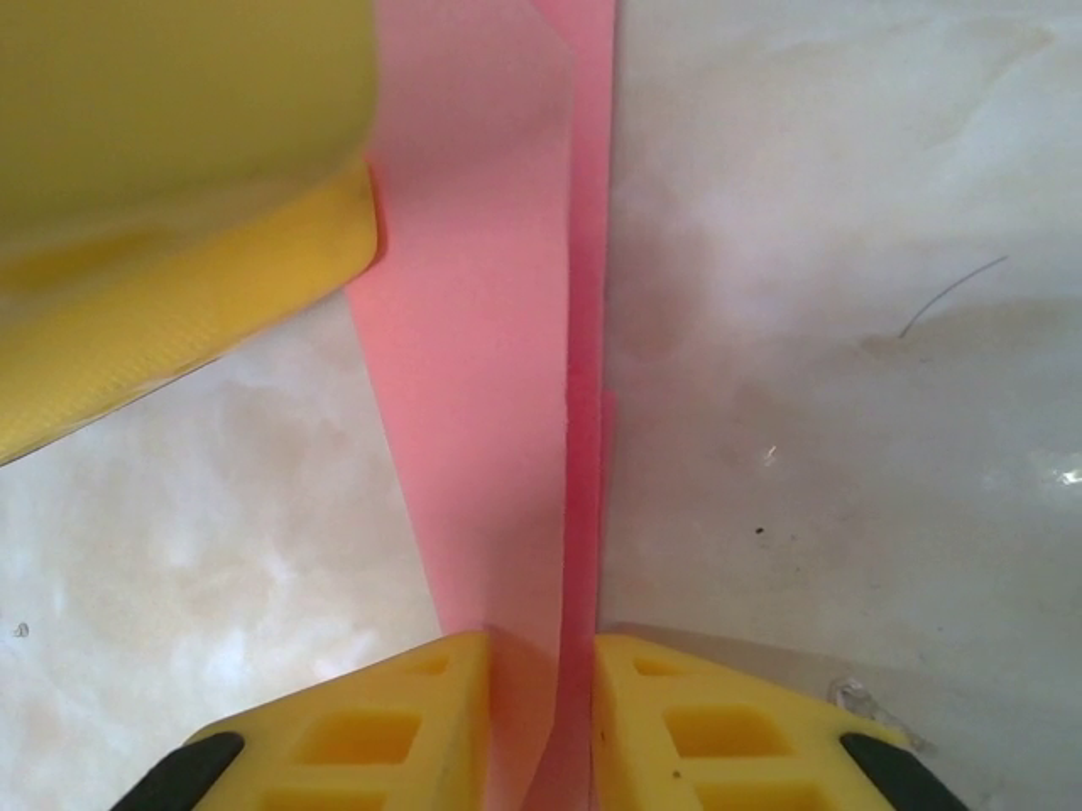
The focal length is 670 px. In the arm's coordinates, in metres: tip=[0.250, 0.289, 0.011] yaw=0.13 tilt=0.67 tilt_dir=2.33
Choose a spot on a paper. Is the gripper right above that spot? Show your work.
Paper: pixel (482, 338)
Spot straight below the gripper: (554, 657)
Error right in the image ≈ -0.010 m
Error up in the image ≈ 0.047 m
Image right, in the arm's axes = (cos(yaw), sin(yaw)) = (cos(0.13), sin(0.13)) = (0.992, 0.130)
Image up, in the arm's axes = (-sin(yaw), cos(yaw)) = (-0.130, 0.992)
Move = error right * image right + error up * image up = -0.010 * (0.992, 0.130) + 0.047 * (-0.130, 0.992) = (-0.016, 0.045) m
Target = tip + move = (0.250, 0.289) + (-0.016, 0.045) = (0.234, 0.334) m
Distance to move = sqrt((-0.016)^2 + 0.045^2) = 0.048 m
Lined up (within 0.02 m)? 0.048 >= 0.02, so no
